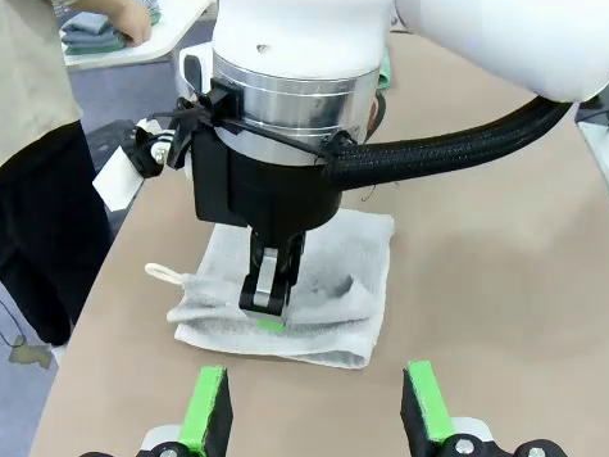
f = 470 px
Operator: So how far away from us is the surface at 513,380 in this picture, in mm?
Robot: 356 millimeters.
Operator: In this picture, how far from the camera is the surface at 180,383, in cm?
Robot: 37.4 centimeters.
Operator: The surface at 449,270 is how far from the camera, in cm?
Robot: 44.3 centimeters.
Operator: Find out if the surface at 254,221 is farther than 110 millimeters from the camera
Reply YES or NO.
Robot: YES.
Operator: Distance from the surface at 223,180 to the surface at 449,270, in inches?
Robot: 10.5 inches.
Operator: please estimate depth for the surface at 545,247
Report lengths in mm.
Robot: 458 millimeters.
